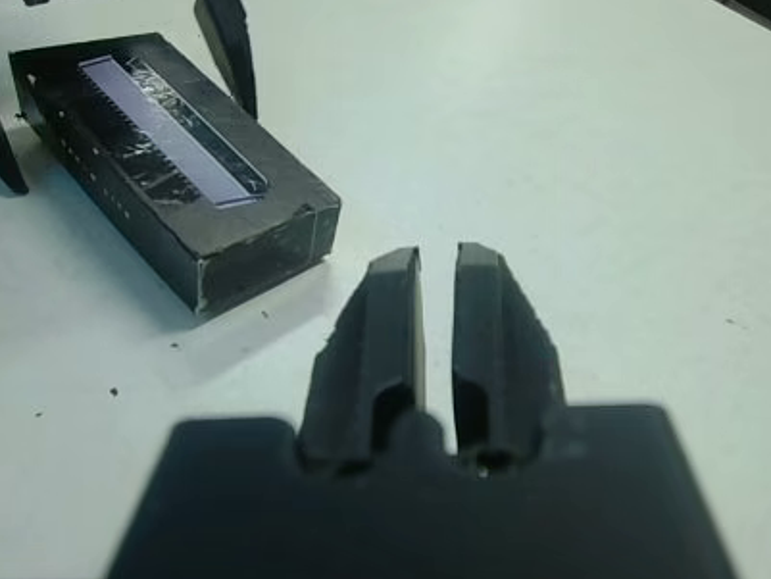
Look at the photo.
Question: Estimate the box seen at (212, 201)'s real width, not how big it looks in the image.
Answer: 6.0 cm or so.

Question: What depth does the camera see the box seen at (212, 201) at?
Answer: 17.9 cm, roughly.

